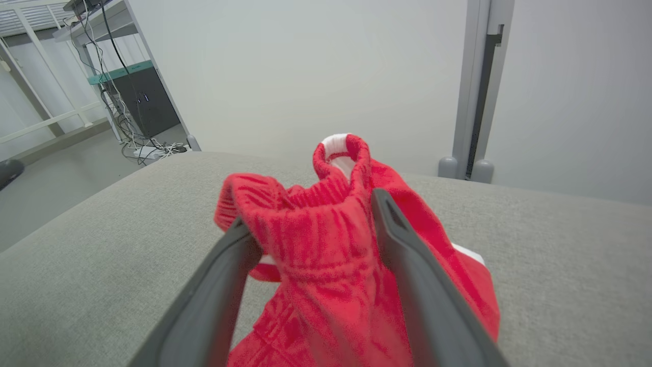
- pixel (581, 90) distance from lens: 16 inches.
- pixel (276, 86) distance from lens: 28 inches.
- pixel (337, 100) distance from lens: 25 inches.
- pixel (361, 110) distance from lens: 24 inches.
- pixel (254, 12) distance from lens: 24 inches.
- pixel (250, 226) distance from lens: 3 inches.
